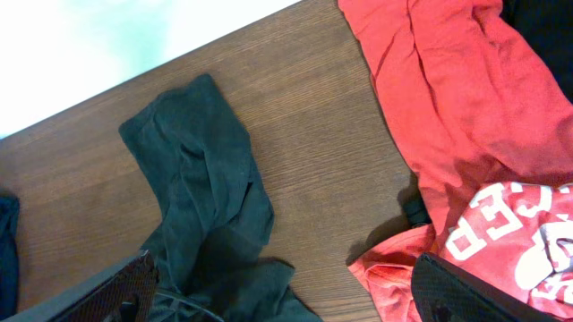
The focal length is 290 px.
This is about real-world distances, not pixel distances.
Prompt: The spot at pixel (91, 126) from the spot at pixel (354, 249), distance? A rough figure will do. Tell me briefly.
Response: Straight line: 0.47 m.

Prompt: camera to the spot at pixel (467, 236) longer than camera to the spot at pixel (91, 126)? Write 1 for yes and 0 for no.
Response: 0

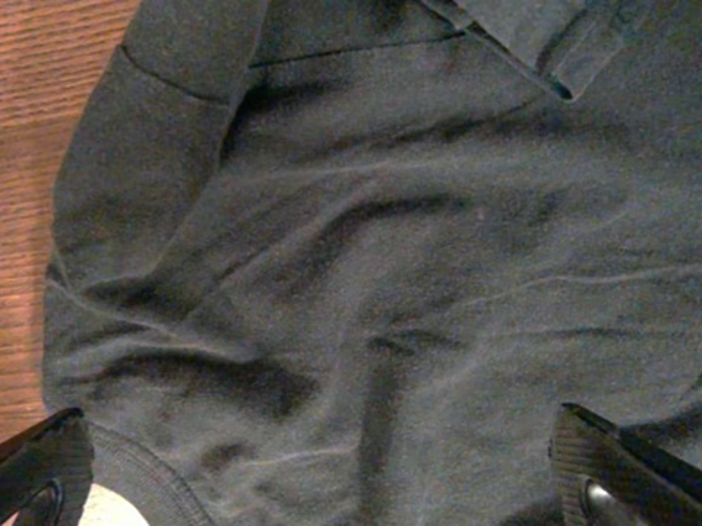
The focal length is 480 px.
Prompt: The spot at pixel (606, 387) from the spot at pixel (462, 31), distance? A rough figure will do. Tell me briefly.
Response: Straight line: 0.13 m.

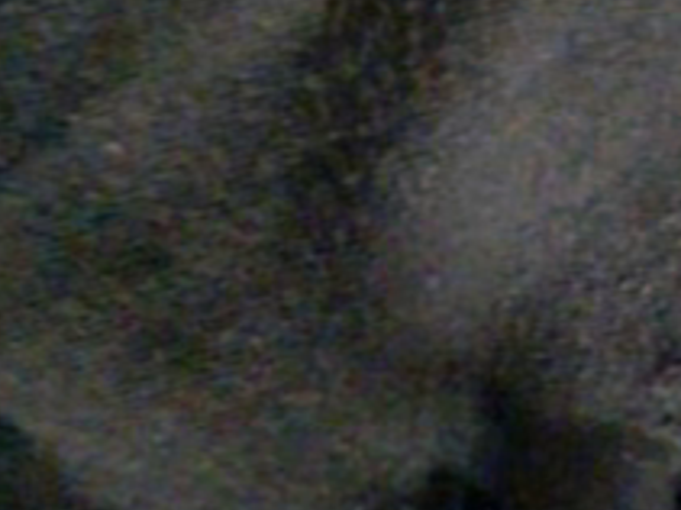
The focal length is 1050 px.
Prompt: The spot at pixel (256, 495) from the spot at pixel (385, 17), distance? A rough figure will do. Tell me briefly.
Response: Straight line: 0.05 m.

